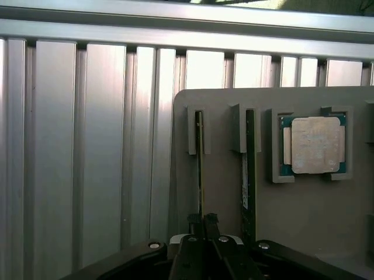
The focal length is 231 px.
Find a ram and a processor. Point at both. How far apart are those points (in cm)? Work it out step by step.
Ram: pixel (200, 158), depth ≈ 16.1 cm
Processor: pixel (316, 145), depth ≈ 17.5 cm
Offset across the image ≈ 9.0 cm
Depth offset = 17.5 - 16.1 = 1.4 cm
Total distance = √(offset across the image² + depth offset²) = √(9.0² + 1.4²) = 9.1 cm
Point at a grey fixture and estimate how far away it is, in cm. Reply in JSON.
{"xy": [304, 216], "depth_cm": 19.1}
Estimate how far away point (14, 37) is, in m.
0.182
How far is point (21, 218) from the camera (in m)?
0.187
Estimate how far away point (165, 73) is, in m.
0.188
